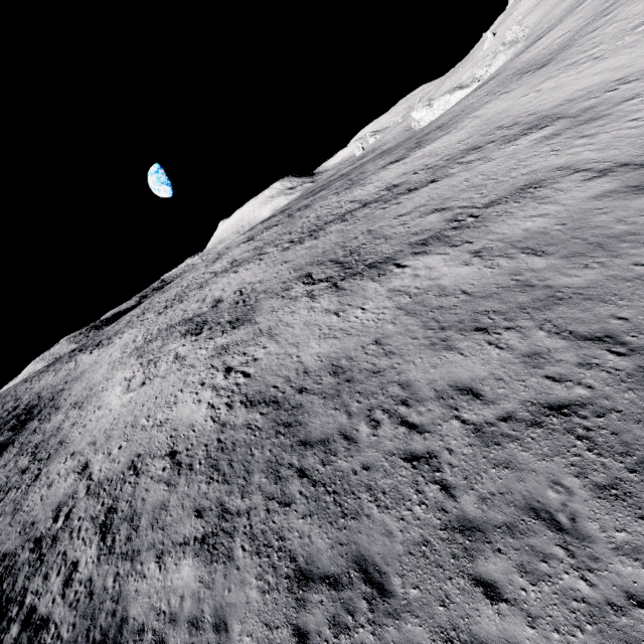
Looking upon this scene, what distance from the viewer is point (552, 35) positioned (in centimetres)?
4825

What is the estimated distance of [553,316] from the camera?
11.1 meters

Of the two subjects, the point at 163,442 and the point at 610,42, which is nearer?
the point at 163,442

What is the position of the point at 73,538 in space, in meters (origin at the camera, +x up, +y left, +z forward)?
(-9.26, 10.59, 13.75)

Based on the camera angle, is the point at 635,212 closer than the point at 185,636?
No

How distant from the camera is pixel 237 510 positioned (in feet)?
34.9

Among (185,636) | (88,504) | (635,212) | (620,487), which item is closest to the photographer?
(620,487)

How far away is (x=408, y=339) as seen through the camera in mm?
13711

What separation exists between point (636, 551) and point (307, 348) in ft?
43.2

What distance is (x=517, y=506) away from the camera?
285 inches

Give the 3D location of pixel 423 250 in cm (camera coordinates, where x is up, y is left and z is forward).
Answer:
(444, -624, 1988)

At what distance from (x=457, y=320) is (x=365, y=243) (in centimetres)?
1430

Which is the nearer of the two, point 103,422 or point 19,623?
point 19,623

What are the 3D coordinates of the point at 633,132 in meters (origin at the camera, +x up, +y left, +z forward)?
(10.96, -18.00, 18.61)

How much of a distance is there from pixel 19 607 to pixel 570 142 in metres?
37.2

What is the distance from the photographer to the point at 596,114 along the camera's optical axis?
74.8 feet

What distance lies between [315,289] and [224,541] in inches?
643

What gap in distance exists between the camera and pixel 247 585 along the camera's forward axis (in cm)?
855

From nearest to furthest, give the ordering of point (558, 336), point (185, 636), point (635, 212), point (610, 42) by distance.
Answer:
1. point (185, 636)
2. point (558, 336)
3. point (635, 212)
4. point (610, 42)

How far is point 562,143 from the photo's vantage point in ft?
72.3

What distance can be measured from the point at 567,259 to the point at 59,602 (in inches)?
899

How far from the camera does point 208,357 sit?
22719 millimetres

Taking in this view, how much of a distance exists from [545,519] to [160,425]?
18.0 m
